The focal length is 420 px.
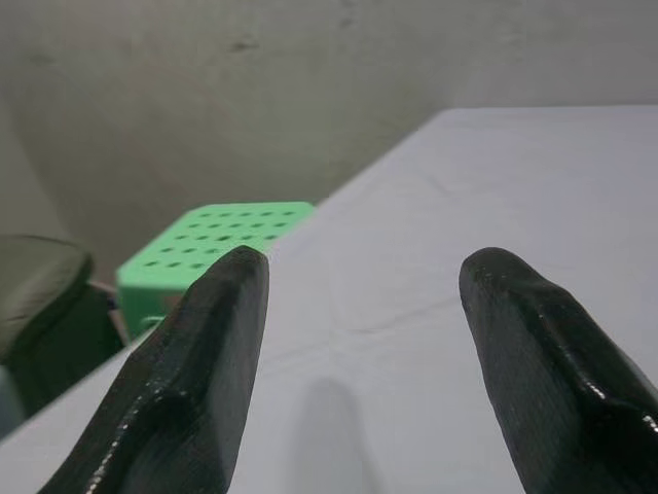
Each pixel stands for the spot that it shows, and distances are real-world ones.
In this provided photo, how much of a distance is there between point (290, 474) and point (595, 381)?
4.22 inches

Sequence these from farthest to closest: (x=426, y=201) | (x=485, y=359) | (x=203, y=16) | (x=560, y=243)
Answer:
1. (x=203, y=16)
2. (x=426, y=201)
3. (x=560, y=243)
4. (x=485, y=359)

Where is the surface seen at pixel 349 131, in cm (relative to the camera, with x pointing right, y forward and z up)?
(3.6, 77.3, 20.2)

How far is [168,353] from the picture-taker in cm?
6.1

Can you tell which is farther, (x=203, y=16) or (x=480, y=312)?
(x=203, y=16)

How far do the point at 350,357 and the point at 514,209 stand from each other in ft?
0.589

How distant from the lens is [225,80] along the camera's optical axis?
0.803m

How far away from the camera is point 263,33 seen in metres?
0.751

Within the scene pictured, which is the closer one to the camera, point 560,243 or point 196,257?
point 560,243

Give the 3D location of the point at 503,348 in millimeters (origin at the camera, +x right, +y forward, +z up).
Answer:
(33, 78, -20)

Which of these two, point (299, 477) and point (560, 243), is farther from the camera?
point (560, 243)

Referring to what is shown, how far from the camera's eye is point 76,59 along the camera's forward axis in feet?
3.128

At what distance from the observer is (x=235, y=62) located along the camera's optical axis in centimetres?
78.3

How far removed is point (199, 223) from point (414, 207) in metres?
0.500

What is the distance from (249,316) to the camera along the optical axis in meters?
0.081

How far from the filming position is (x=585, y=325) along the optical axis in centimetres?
6.5

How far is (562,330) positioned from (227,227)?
66.6 cm

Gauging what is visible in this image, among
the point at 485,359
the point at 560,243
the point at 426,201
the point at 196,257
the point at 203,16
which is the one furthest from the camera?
the point at 203,16

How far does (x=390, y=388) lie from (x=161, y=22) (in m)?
0.873

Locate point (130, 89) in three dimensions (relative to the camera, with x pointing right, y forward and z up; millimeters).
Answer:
(-437, 909, 330)

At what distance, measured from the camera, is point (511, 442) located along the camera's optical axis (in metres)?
0.076

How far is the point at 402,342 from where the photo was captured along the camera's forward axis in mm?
183

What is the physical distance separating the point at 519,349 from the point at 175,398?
5.6 centimetres
